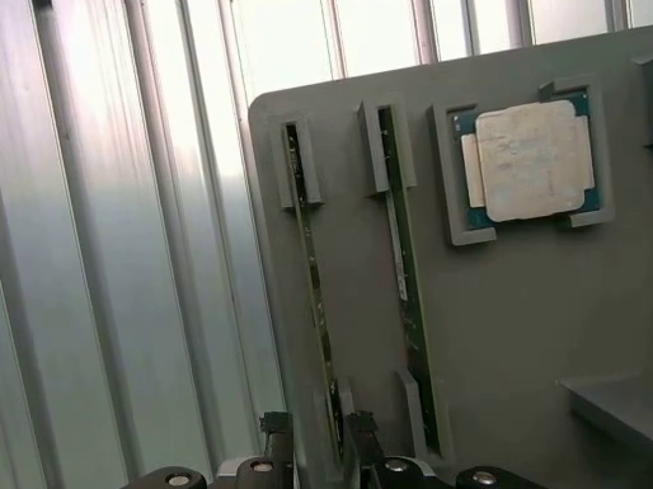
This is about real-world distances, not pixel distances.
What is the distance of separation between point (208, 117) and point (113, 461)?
165 mm

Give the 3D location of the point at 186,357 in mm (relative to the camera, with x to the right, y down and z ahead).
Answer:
(-64, 52, 222)

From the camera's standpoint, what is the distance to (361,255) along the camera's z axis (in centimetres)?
21.1

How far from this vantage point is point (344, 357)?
0.695 ft

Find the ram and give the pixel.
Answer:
(316, 281)

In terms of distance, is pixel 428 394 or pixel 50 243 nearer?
pixel 428 394

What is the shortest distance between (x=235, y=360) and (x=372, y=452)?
4.70 inches

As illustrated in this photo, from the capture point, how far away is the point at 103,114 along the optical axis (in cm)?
21.9

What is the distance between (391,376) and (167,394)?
10.2 centimetres

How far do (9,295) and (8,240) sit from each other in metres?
0.03

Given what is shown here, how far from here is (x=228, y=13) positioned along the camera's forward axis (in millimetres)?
221

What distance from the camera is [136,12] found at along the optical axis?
8.70 inches

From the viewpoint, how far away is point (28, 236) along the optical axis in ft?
0.72

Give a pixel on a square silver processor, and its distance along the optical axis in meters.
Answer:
[531, 159], 0.201 meters

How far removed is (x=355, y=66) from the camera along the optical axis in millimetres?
221

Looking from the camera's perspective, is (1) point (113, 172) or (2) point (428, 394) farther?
(1) point (113, 172)

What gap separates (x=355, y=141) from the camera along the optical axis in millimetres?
211

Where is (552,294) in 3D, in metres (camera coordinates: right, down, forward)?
(0.095, 0.021, 0.215)
